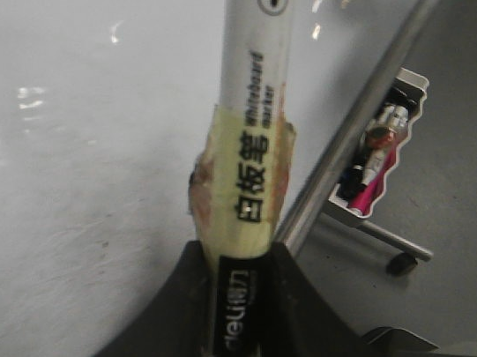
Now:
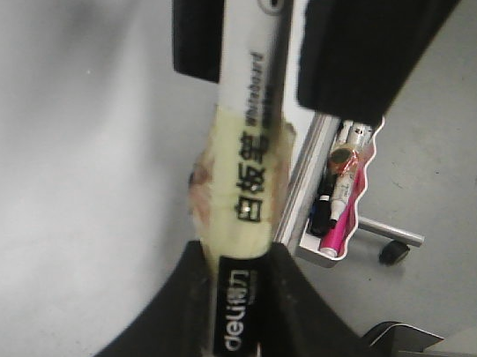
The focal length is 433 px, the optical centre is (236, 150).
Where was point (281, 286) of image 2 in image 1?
on the gripper
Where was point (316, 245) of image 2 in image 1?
[344, 204]
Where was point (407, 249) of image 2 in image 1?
[415, 262]
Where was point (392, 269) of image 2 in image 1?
[398, 280]
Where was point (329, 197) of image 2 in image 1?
[362, 167]
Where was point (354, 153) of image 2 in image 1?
[391, 131]
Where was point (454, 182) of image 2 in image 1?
[470, 208]
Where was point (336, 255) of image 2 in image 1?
[362, 214]
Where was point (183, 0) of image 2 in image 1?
out of view
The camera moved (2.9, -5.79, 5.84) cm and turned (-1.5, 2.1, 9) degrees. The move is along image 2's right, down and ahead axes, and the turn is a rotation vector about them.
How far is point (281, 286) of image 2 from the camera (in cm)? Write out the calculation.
Match in image 1: it moves with the camera, so can't triangulate
Depth ~ 9.0 cm
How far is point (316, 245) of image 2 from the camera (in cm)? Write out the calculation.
Match in image 1: (344, 204)
Lens distortion: small
Without the rotation = (344, 204) rotated by (1.5, -2.1, -9) degrees = (333, 176)
Disparity in y = 176 - 245 = -69 px
Pixels from centre = 176 - 150 = 26 px
Depth = (focal length * move down - pixels from centre * move ahead) / disparity = (433 * (-5.79) - 26 * 5.84) / (-69) = (-2507.07 - 151.84) / (-69) = -2658.91 / (-69) = 38.5 cm
